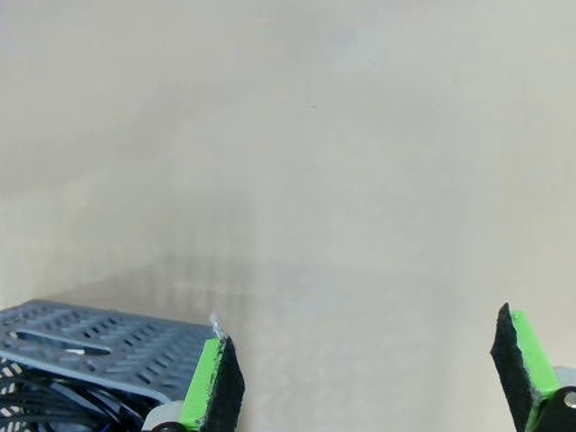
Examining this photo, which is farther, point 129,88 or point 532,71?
point 129,88

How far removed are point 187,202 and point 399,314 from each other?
172mm

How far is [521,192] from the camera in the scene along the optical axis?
298mm

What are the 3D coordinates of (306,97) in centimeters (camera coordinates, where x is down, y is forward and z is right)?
(-8.2, 31.4, 1.3)

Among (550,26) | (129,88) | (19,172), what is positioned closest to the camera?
(550,26)

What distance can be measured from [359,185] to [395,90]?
0.230 ft

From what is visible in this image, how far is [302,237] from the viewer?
0.324 meters

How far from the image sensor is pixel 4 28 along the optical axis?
34.7cm

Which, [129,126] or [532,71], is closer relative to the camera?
[532,71]

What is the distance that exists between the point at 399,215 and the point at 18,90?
33.0 cm

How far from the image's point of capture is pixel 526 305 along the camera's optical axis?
0.997ft

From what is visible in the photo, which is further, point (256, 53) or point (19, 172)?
point (19, 172)

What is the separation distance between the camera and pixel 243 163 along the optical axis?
1.067ft

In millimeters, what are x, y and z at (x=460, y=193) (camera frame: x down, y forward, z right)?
(-16, 304, 118)

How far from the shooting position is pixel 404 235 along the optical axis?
1.027ft

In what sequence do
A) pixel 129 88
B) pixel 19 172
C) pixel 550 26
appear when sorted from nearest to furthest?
pixel 550 26
pixel 129 88
pixel 19 172

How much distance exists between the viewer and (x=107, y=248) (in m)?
0.349

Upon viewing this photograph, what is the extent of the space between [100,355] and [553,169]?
33.0 centimetres

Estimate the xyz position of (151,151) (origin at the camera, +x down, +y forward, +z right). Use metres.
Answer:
(-0.049, 0.335, -0.102)

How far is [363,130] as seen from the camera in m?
0.311

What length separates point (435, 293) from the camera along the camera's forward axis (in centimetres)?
31.3

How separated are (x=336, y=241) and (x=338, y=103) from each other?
95 millimetres

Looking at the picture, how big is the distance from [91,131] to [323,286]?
0.214 meters
